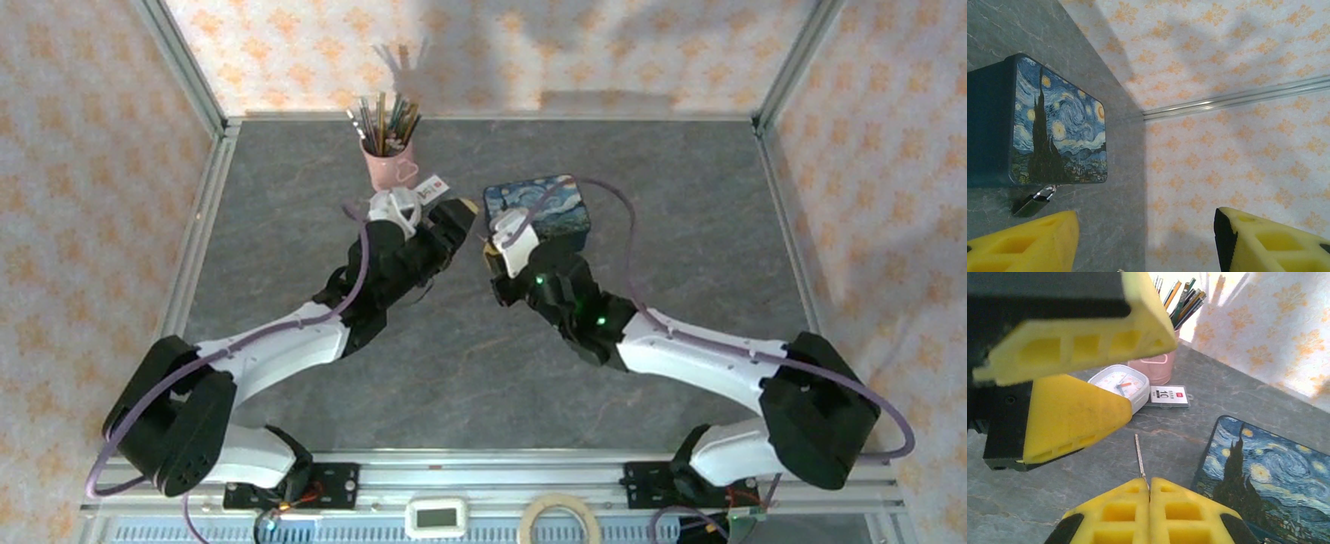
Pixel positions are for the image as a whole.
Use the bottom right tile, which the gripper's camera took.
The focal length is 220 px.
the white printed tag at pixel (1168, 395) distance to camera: 40.7 centimeters
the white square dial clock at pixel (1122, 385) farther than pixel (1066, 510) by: 11.1 centimeters
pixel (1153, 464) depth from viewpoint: 31.6 centimeters
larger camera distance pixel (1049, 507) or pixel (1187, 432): pixel (1187, 432)
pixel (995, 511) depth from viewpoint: 25.1 centimeters
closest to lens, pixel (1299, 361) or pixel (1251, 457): pixel (1251, 457)
